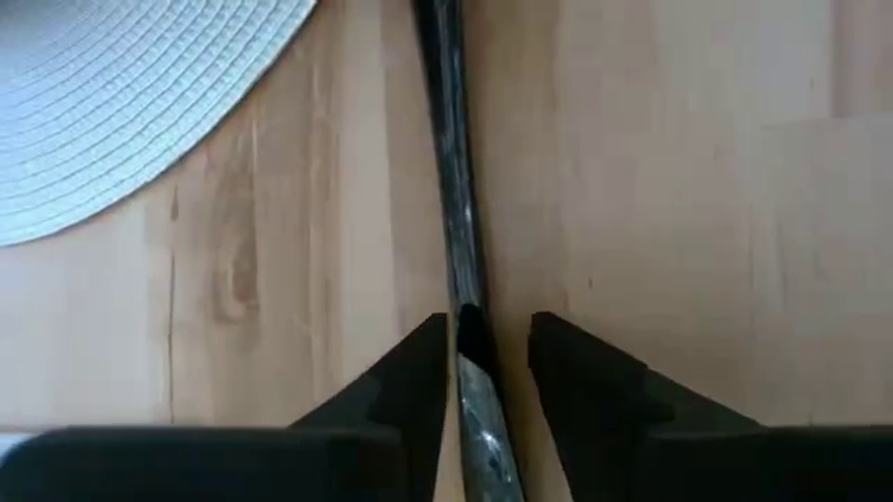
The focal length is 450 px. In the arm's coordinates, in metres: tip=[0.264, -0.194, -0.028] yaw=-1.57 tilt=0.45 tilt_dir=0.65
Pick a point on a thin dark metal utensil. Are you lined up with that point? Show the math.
Thin dark metal utensil: at (489, 455)
Spot straight below the gripper: (491, 335)
Error right in the picture ≈ 0.005 m
Error up in the picture ≈ -0.019 m
Picture right, in the arm's axes = (cos(yaw), sin(yaw)) = (cos(-1.57), sin(-1.57)) = (0.001, -1.000)
Picture up, in the arm's axes = (-sin(yaw), cos(yaw)) = (1.000, 0.001)
Move = error right * picture right + error up * picture up = 0.005 * (0.001, -1.000) + (-0.019) * (1.000, 0.001) = (-0.019, -0.005) m
Target = tip + move = (0.264, -0.194) + (-0.019, -0.005) = (0.245, -0.199) m
Distance to move = sqrt((-0.019)^2 + (-0.005)^2) = 0.01965 m
Lined up (within 0.02 m)? 0.01965 < 0.02, so yes
